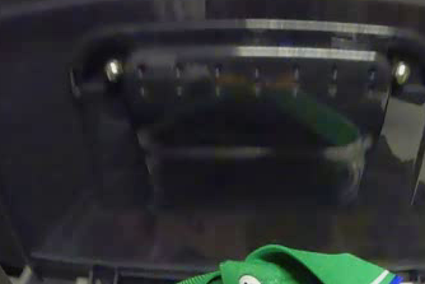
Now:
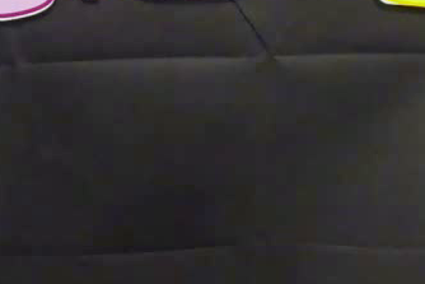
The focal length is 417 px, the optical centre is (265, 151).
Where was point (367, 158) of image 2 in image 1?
hidden
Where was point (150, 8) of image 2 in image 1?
out of view
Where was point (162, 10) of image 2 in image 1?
out of view
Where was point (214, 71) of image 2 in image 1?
out of view
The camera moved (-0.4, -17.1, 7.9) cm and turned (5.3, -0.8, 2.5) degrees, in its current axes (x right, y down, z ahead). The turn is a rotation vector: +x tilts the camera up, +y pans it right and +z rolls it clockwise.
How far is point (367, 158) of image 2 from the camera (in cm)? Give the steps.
In image 1: hidden, so can't triangulate
Depth by eye ≈ 61.0 cm
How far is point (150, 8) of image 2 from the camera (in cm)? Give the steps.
In image 1: out of view, so can't triangulate
Depth by eye ≈ 47.5 cm
